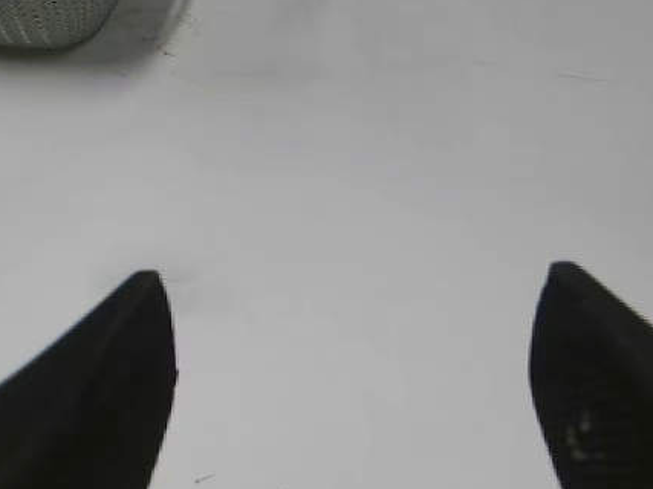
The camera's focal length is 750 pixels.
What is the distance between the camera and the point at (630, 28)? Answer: 46.6 centimetres
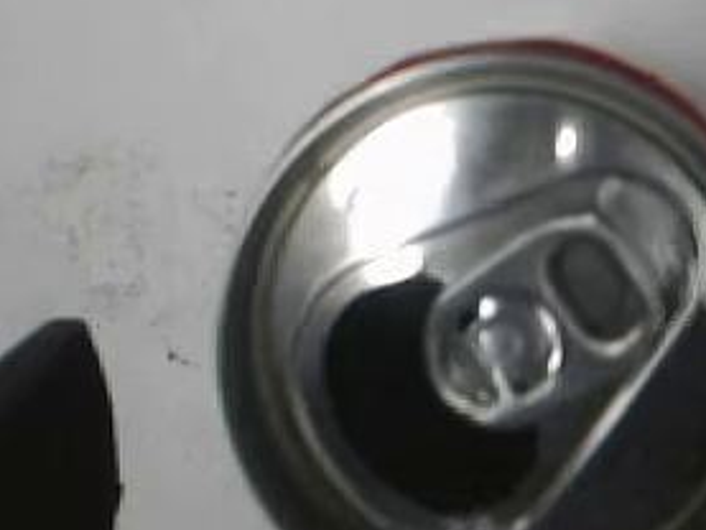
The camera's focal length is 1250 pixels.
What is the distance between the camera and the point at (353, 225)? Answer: 11.6 centimetres
